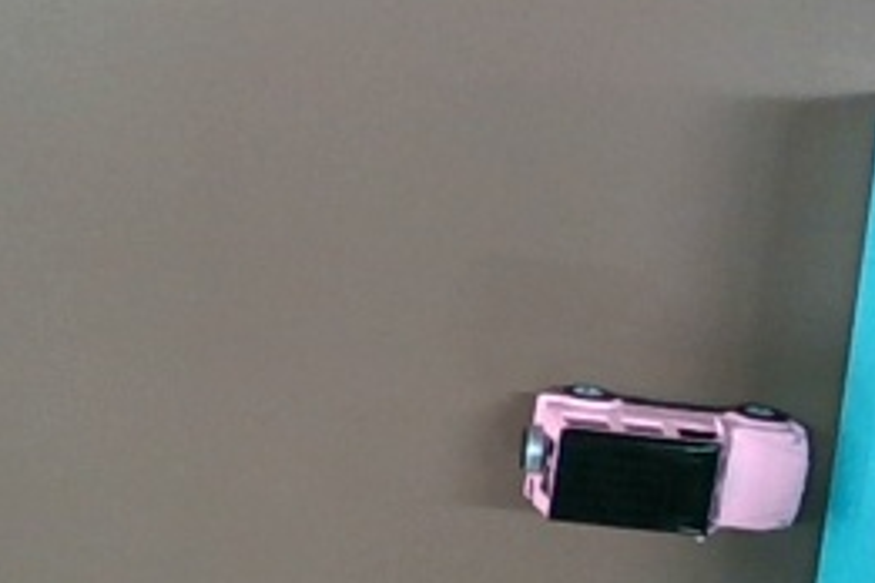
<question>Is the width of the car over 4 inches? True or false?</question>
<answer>False</answer>
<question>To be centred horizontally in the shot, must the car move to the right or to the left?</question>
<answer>left</answer>
